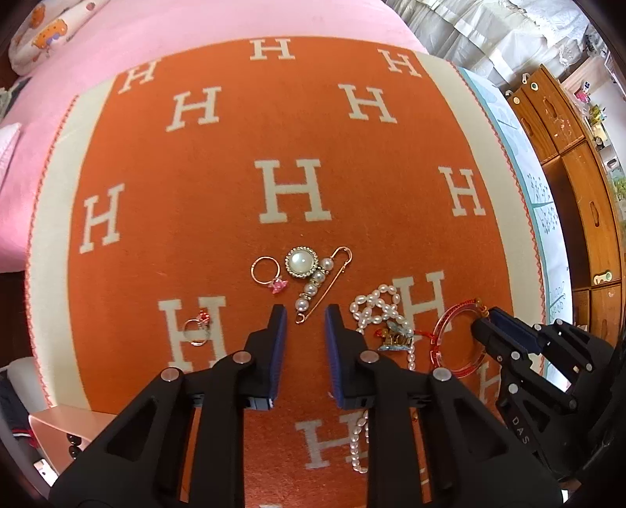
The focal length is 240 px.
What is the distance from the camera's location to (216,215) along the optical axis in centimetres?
14.2

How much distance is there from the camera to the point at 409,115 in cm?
18.2

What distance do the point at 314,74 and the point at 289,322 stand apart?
20.7cm

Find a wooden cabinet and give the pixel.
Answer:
[578, 218]

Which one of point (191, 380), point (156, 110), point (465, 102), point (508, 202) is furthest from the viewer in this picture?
point (465, 102)

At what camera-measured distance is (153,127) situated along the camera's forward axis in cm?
15.0

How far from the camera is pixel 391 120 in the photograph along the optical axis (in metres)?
0.177

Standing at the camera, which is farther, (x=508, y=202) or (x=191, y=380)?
(x=508, y=202)

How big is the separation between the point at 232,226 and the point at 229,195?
0.81 inches

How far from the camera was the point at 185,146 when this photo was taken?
14.9 centimetres

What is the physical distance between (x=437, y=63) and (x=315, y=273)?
0.327 m

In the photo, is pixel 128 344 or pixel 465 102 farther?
pixel 465 102

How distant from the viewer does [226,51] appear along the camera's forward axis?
178 millimetres

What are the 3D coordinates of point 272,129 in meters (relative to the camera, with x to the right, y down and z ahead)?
(-0.025, -0.086, 0.160)

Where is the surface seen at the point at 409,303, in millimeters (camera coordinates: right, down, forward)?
(67, 37, 144)

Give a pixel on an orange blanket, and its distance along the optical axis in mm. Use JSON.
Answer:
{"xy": [219, 218], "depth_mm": 141}

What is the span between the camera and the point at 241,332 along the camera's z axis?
129mm

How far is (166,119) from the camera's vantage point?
153mm

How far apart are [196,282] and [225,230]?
3.6 cm

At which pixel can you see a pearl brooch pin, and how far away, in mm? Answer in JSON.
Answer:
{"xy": [311, 270], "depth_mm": 139}

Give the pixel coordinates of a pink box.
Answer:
(66, 426)
